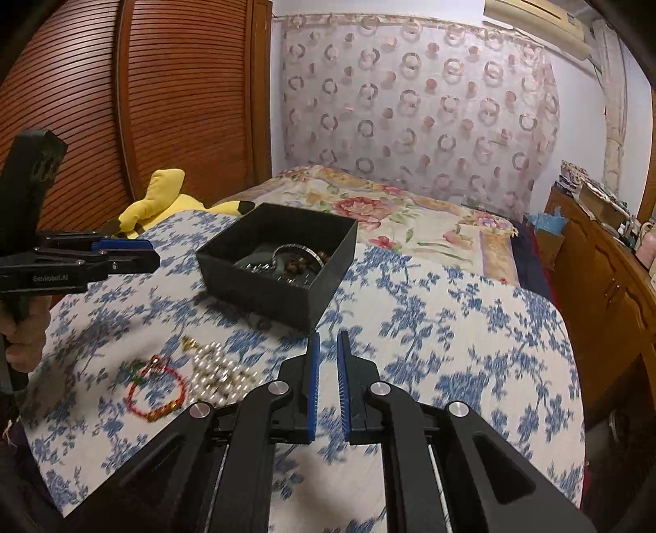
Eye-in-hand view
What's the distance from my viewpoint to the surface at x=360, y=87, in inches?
About 61.8in.
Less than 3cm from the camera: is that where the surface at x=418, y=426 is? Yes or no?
No.
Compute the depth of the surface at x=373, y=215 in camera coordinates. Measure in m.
About 1.060m.
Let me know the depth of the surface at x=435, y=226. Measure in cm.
About 101.7cm.
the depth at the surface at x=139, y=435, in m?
About 0.130m.
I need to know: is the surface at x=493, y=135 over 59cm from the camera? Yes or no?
Yes.
